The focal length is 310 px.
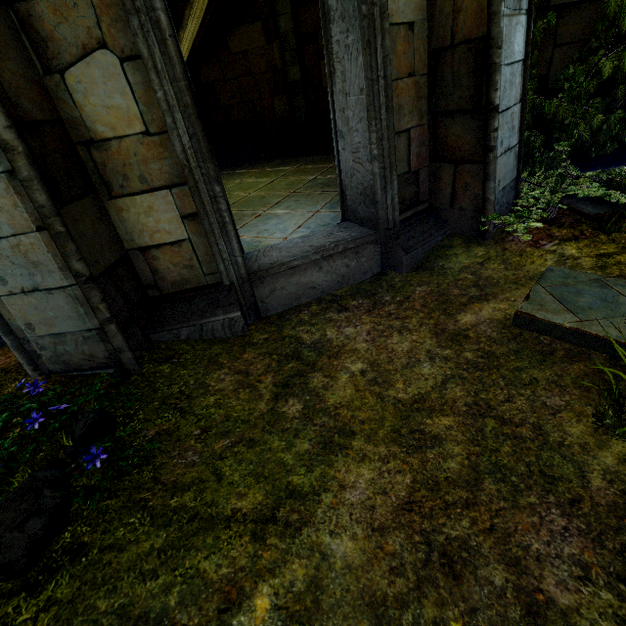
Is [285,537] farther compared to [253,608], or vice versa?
[285,537]

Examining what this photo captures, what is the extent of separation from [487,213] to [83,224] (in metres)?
3.88

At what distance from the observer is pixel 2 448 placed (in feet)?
7.10

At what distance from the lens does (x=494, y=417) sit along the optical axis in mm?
2043

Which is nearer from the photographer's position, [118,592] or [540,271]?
[118,592]

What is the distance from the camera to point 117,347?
8.41 feet

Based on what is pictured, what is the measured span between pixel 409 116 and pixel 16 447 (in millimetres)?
4363

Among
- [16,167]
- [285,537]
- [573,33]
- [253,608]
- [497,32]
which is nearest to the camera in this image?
[253,608]

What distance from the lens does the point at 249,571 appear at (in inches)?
57.9

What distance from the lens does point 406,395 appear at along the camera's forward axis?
2.31m

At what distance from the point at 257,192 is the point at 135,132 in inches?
192

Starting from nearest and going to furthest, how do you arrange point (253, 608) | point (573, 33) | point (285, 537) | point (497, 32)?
1. point (253, 608)
2. point (285, 537)
3. point (497, 32)
4. point (573, 33)

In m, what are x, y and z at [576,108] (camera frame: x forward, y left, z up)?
(4.29, -3.61, 2.81)

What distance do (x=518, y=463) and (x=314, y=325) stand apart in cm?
204

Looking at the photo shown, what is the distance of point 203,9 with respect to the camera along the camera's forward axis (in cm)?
716

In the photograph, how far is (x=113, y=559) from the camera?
1.52 meters

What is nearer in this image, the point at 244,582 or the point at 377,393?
the point at 244,582

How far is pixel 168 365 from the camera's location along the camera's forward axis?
280 centimetres

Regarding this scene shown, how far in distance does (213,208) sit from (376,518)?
2.67m

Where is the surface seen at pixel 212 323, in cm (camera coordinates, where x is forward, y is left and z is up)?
(314, 101, -10)

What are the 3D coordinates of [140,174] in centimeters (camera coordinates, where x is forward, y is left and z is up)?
(266, 147, 117)

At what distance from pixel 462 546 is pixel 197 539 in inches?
51.6

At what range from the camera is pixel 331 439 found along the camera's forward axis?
2.07 metres
